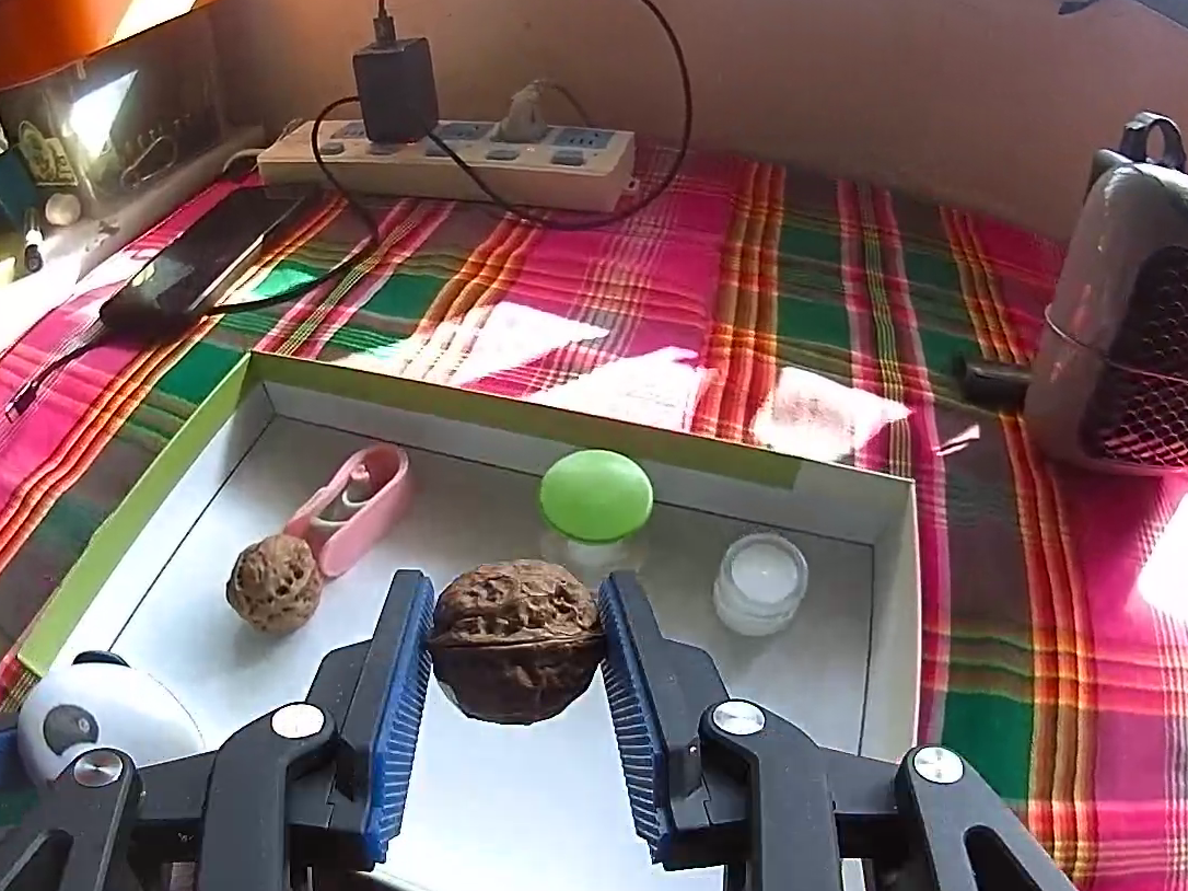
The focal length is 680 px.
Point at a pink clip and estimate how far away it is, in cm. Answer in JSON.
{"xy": [363, 500], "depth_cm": 22.7}
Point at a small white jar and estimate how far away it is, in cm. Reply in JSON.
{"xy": [765, 575], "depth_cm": 18.3}
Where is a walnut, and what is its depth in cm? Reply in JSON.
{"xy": [272, 585], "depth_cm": 18.7}
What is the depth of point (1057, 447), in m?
0.212
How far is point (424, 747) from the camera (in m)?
0.173
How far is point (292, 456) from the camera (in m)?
0.254
